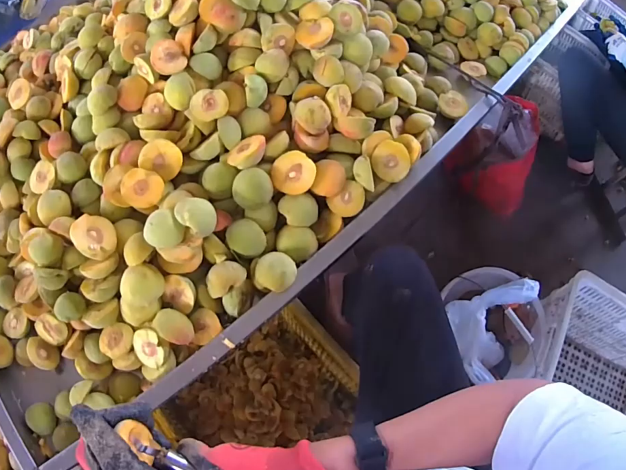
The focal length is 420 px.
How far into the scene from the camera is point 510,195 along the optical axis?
104.9cm

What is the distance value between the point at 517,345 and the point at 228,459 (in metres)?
0.686

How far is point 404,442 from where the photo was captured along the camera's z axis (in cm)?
32.9

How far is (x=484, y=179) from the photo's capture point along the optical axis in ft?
3.163

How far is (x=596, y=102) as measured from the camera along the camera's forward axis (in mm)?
1084

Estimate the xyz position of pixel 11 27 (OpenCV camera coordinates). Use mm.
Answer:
(-858, -601, 866)

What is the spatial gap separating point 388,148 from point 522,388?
421 millimetres

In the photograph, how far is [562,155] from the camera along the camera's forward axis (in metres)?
1.202

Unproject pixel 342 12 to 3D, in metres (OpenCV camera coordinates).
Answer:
(0.060, -0.370, 0.630)

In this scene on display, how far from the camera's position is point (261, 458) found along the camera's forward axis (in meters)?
0.331

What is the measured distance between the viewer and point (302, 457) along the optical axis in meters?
0.330

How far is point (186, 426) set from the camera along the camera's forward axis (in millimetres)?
791

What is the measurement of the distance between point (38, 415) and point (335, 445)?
45.7 centimetres

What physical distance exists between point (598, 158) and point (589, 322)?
60.5 centimetres

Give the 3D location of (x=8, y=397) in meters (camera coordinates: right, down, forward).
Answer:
(-0.471, 0.273, 0.498)

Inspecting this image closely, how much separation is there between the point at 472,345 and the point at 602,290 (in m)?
0.400

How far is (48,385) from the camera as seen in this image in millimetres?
526
